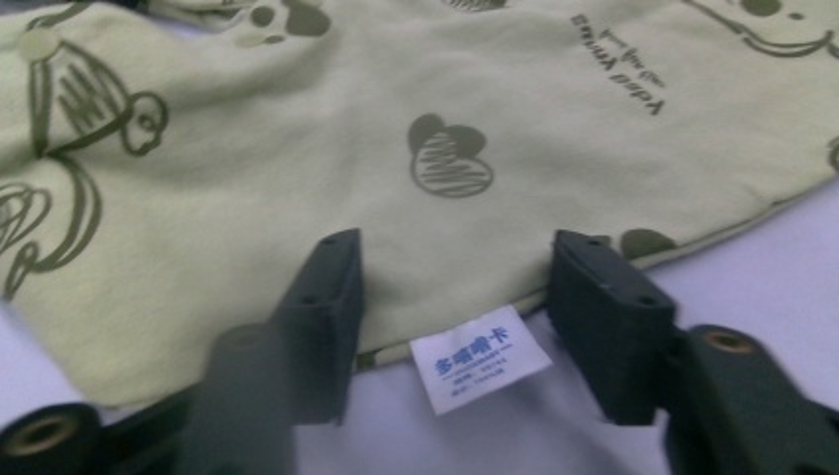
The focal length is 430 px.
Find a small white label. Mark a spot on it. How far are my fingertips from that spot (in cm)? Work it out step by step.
Where the fingertips would meet: pixel (452, 260), depth ≈ 11.2 cm
Small white label: pixel (479, 367), depth ≈ 8.1 cm
Ahead = object depth − fingertip depth = 8.1 − 11.2 = -3.1 cm
Right of the fingertips ≈ 0.3 cm
Down from the fingertips ≈ 1.8 cm
Straight-line distance = √(ahead² + right² + down²) = √((-3.1)² + 0.3² + 1.8²) = 3.6 cm
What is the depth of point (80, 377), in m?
0.087
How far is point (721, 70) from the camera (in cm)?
14.4
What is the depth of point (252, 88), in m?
0.127
